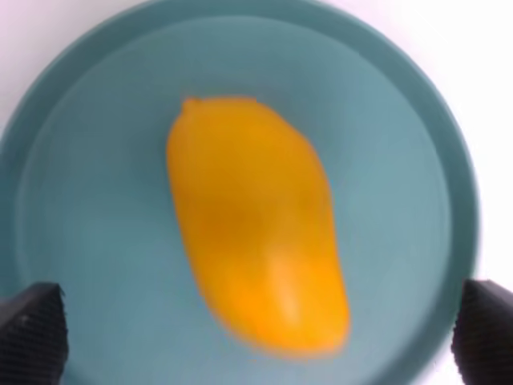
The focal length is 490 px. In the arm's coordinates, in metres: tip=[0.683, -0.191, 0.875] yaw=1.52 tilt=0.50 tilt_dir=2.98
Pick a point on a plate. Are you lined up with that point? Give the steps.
Plate: pixel (401, 160)
Going straight down, the gripper lands at: (248, 289)
Offset right in the image ≈ 0.080 m
Offset up in the image ≈ 0.059 m
Image right, in the arm's axes = (cos(yaw), sin(yaw)) = (cos(1.52), sin(1.52)) = (0.051, 0.999)
Image up, in the arm's axes = (-sin(yaw), cos(yaw)) = (-0.999, 0.051)
Move = offset right × image right + offset up × image up = 0.080 × (0.051, 0.999) + 0.059 × (-0.999, 0.051) = (-0.055, 0.083) m
New position = tip + move = (0.683, -0.191) + (-0.055, 0.083) = (0.628, -0.108) m
Distance to move = √((-0.055)² + 0.083²) = 0.100 m
Lined up (within 0.02 m)? 0.100 ≥ 0.02, so no
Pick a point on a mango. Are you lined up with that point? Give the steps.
Mango: pixel (255, 222)
Going straight down, the gripper lands at: (248, 289)
Offset right in the image ≈ 0.002 m
Offset up in the image ≈ 0.025 m
Image right, in the arm's axes = (cos(yaw), sin(yaw)) = (cos(1.52), sin(1.52)) = (0.051, 0.999)
Image up, in the arm's axes = (-sin(yaw), cos(yaw)) = (-0.999, 0.051)
Move = offset right × image right + offset up × image up = 0.002 × (0.051, 0.999) + 0.025 × (-0.999, 0.051) = (-0.025, 0.003) m
New position = tip + move = (0.683, -0.191) + (-0.025, 0.003) = (0.658, -0.188) m
Distance to move = √((-0.025)² + 0.003²) = 0.025 m
Lined up (within 0.02 m)? 0.025 ≥ 0.02, so no
